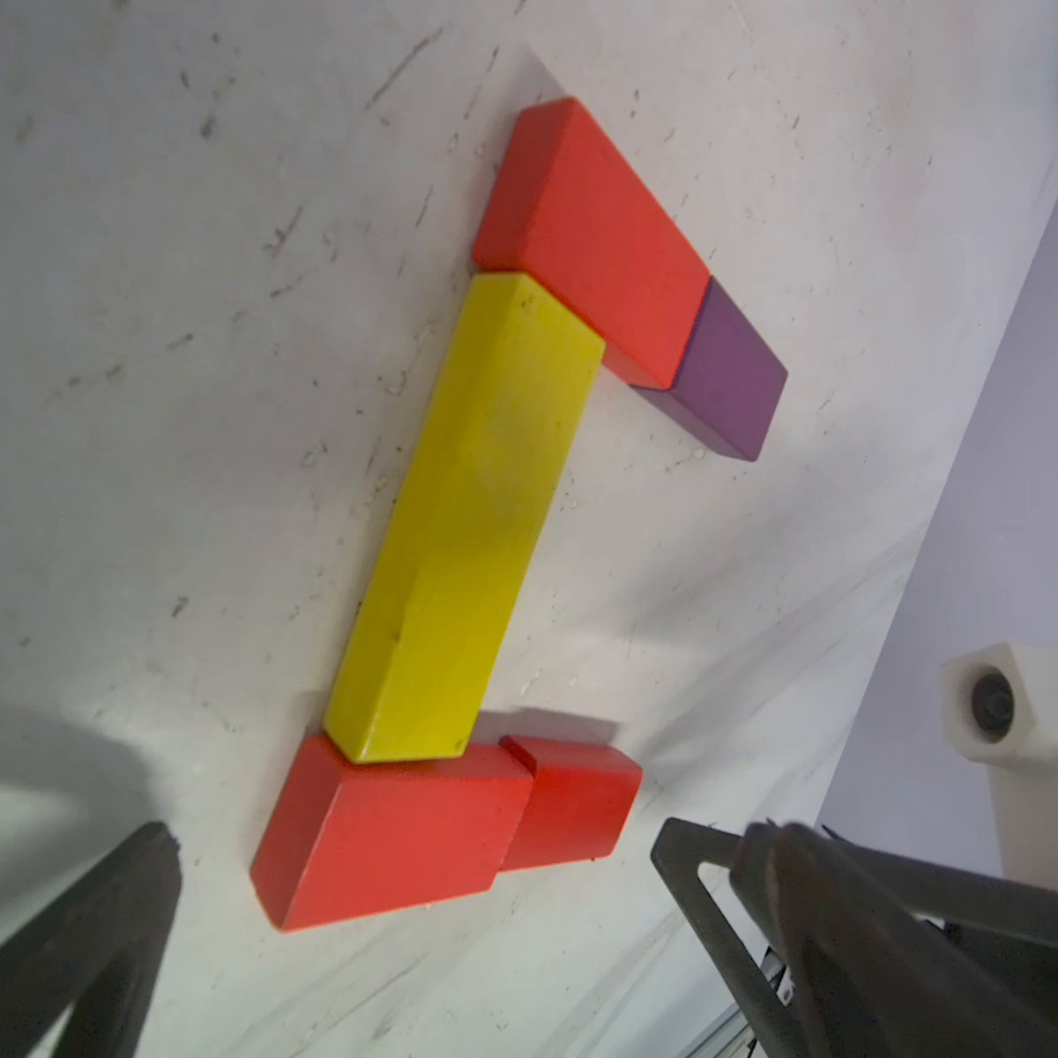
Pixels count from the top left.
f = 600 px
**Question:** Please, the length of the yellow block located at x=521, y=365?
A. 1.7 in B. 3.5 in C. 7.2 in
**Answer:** B.

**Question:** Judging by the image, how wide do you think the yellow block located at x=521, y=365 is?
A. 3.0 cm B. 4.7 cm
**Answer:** A.

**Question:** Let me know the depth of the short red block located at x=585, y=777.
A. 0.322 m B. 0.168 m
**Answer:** B.

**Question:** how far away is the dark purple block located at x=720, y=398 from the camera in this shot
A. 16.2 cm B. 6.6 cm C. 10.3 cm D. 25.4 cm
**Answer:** A.

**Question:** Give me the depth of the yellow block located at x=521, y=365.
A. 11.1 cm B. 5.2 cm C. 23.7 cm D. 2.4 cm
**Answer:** A.

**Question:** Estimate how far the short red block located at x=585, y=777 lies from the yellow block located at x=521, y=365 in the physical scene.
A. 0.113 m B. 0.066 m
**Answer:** A.

